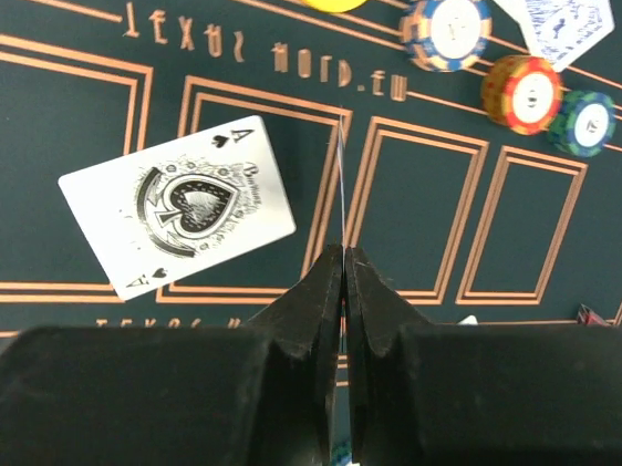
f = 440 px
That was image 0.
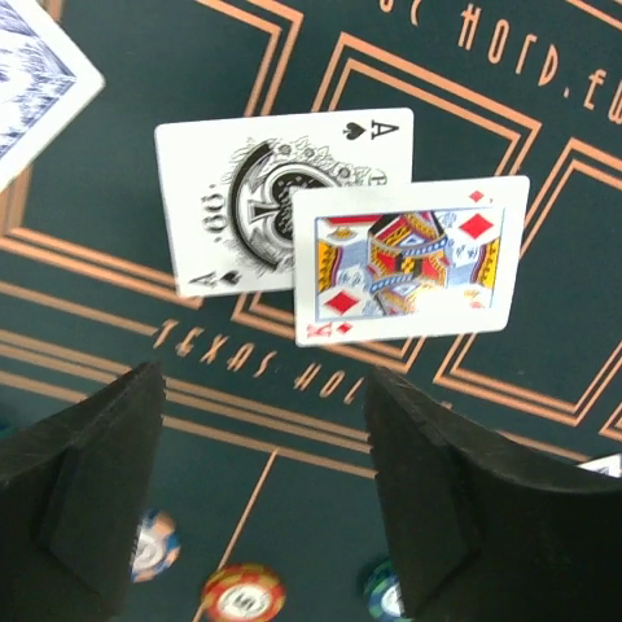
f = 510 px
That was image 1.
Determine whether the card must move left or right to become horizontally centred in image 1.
left
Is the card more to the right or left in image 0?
left
